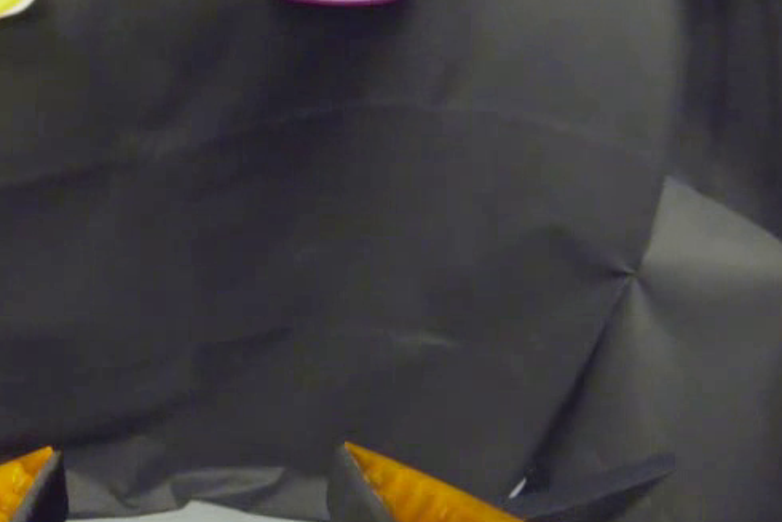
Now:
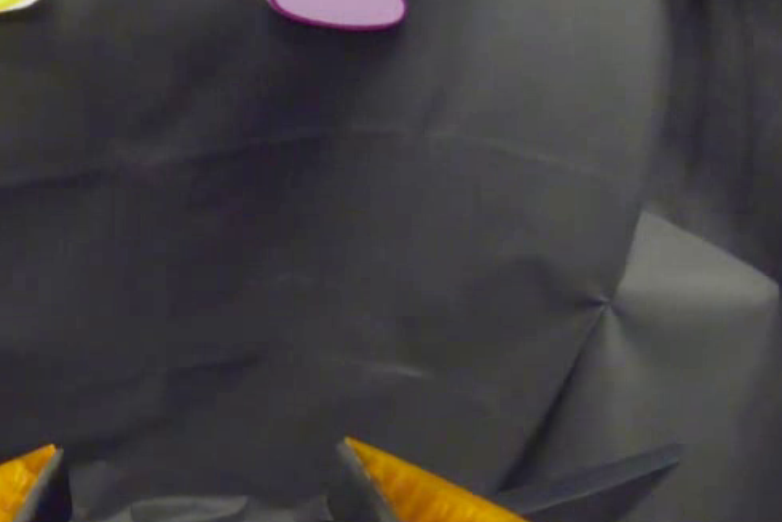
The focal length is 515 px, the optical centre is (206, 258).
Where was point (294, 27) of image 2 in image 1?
[295, 8]
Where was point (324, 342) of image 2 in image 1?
[351, 315]
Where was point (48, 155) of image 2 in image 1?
[61, 150]
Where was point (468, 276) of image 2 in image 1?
[490, 248]
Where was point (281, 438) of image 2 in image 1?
[314, 409]
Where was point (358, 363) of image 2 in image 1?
[385, 335]
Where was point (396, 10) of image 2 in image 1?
out of view
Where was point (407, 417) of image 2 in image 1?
[437, 387]
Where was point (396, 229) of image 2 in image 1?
[415, 203]
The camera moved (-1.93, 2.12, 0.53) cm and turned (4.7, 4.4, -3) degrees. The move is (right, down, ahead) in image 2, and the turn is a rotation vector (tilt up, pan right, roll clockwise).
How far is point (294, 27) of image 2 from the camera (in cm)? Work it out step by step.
Match in image 1: (295, 8)
Lens distortion: too large to triangulate
Depth by eye ≈ 38.8 cm
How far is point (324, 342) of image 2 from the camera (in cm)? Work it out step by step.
Match in image 1: (351, 315)
Lens distortion: too large to triangulate
Depth by eye ≈ 59.9 cm
